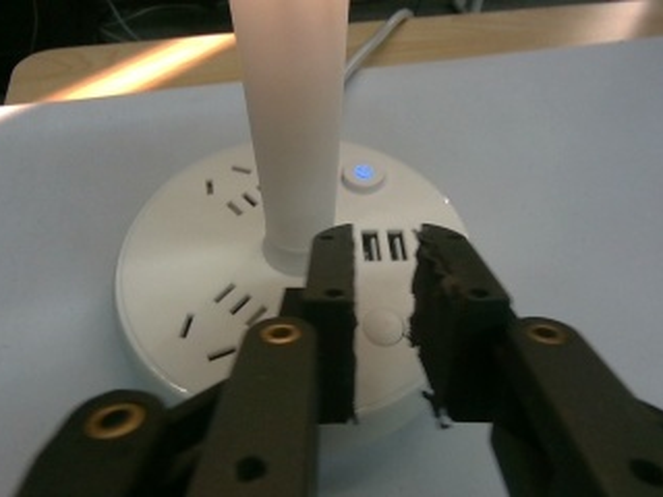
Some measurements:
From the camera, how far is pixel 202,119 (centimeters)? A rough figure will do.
roughly 24 cm
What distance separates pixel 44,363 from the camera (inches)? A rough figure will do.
roughly 6 in
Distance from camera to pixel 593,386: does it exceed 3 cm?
yes
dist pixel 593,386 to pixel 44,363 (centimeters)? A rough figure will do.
roughly 17 cm
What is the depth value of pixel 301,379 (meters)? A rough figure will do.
roughly 0.06 m
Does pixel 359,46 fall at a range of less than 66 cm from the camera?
yes
